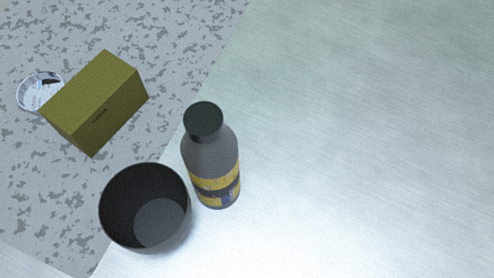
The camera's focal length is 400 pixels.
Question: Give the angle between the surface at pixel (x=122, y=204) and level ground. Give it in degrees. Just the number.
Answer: 79

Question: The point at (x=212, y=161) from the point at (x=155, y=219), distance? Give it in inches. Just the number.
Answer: 5.4

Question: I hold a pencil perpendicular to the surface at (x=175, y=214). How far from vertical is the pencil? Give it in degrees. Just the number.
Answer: 0

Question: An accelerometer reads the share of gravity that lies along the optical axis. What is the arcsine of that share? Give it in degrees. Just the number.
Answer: 64

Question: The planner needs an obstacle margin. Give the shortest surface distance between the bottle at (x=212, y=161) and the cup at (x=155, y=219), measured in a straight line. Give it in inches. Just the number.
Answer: 0.3

